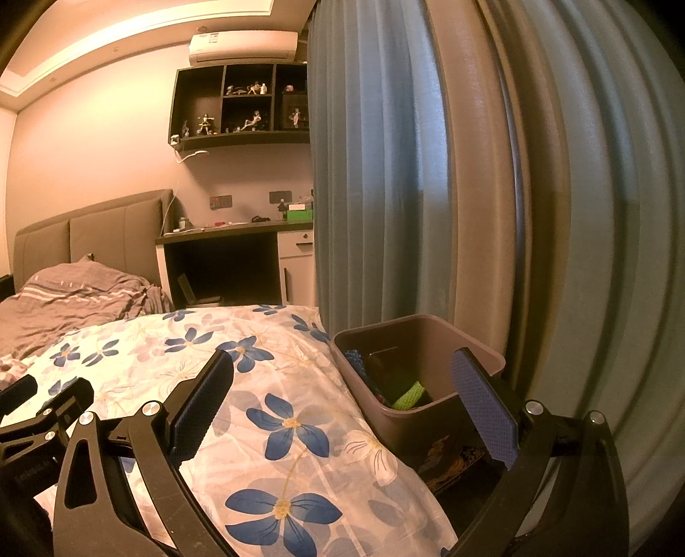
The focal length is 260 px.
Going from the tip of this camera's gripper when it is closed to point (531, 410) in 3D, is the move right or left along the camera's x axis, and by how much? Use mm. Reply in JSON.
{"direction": "right", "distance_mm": 58}

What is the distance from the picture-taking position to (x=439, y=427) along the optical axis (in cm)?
31.8

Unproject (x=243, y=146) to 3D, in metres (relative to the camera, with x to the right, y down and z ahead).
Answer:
(-0.725, -0.995, 1.702)

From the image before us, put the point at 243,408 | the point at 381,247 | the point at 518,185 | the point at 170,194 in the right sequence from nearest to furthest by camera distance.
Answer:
the point at 243,408 < the point at 518,185 < the point at 381,247 < the point at 170,194

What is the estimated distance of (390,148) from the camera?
0.70 metres

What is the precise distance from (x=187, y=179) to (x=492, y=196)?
6.335 feet

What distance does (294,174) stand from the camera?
6.256ft

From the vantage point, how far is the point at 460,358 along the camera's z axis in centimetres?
9.6

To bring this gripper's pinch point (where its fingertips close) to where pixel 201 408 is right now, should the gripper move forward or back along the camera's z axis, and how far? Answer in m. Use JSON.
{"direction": "back", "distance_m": 0.055}

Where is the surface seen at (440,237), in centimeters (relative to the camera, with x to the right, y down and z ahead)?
(26.0, -11.3, 65.8)

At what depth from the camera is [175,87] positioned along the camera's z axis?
45.67 inches

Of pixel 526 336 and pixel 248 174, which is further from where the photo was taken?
pixel 248 174

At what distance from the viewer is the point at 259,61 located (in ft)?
4.40

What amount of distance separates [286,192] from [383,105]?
1.38 m

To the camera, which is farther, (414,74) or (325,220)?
(325,220)

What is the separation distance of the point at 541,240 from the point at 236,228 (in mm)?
1375

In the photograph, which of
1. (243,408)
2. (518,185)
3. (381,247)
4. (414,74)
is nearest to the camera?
(243,408)

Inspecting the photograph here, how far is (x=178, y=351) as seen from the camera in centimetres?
37.9

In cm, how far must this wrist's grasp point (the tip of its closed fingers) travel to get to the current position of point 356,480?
19.1

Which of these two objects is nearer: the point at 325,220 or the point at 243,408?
the point at 243,408

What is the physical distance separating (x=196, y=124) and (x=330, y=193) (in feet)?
4.00

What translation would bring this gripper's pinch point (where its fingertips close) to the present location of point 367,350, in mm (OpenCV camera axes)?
(50, 102, 381)

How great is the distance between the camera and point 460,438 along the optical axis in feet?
1.22

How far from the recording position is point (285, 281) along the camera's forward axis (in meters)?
1.52

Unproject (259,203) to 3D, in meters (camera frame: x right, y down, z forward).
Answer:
(-0.617, -0.578, 1.876)

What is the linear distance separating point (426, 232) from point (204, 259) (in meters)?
1.45

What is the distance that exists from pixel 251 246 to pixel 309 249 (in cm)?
42.3
